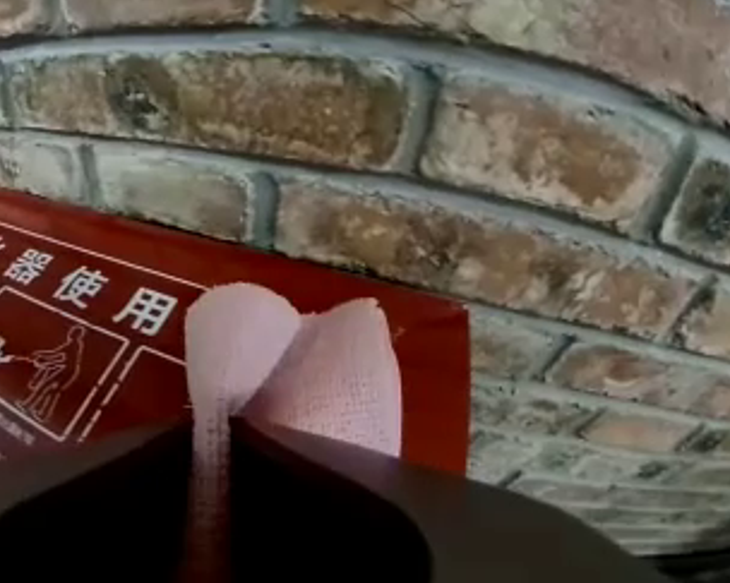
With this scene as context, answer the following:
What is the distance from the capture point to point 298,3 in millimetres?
114

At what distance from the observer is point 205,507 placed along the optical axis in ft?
0.32

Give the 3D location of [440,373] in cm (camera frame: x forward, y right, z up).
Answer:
(15.4, 3.1, -3.2)

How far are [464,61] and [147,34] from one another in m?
0.14

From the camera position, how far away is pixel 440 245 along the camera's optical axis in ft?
0.61

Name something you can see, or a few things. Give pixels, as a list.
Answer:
- pink cloth (289, 363)

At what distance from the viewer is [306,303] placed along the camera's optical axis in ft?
0.52

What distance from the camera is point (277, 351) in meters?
0.11

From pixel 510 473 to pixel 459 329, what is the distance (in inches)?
9.92

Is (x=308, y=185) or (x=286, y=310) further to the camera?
(x=308, y=185)

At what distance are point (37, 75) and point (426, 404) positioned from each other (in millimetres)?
259

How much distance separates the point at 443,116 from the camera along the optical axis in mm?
143

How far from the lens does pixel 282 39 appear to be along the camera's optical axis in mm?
123

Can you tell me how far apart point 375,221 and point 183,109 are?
10.9 centimetres

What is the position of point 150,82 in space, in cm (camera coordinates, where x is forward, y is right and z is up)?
(13.3, -9.5, 10.1)

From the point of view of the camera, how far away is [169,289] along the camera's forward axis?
0.472 feet
